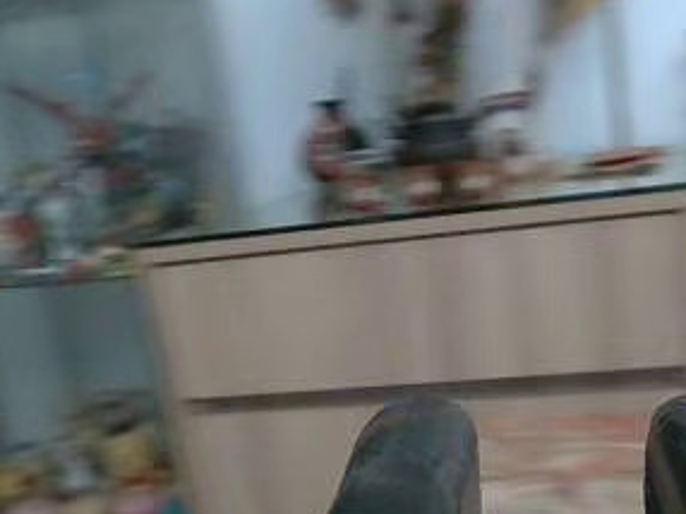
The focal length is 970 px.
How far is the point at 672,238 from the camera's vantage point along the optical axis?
88.3cm

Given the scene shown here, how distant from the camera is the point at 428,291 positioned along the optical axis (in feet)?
3.166

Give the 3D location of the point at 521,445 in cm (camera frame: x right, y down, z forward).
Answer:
(14.1, 14.9, 75.2)

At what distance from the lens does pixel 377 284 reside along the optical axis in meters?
0.979

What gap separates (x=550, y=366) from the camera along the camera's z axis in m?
0.940

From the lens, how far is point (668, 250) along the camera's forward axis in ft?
2.908

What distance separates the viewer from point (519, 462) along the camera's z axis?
0.722 meters

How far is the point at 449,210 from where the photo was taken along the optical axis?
0.954m

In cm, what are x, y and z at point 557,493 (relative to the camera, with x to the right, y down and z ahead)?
(14.8, 16.3, 65.2)

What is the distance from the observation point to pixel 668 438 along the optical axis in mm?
90

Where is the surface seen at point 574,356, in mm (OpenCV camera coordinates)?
(225, 97, 931)

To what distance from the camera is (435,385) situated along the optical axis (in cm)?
98.0
